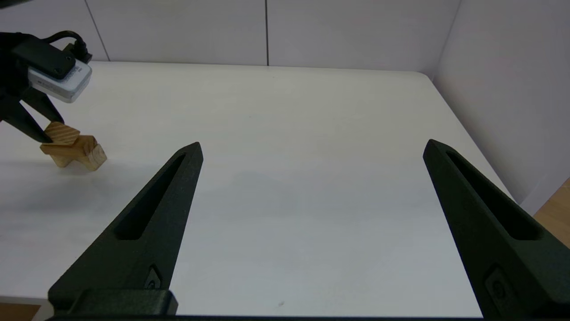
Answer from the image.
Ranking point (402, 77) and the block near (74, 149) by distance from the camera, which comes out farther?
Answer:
Point (402, 77).
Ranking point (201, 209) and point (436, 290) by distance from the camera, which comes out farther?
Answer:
Point (201, 209).
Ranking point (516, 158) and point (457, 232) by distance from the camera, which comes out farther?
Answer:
Point (516, 158).
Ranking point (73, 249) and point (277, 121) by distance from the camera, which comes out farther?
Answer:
Point (277, 121).
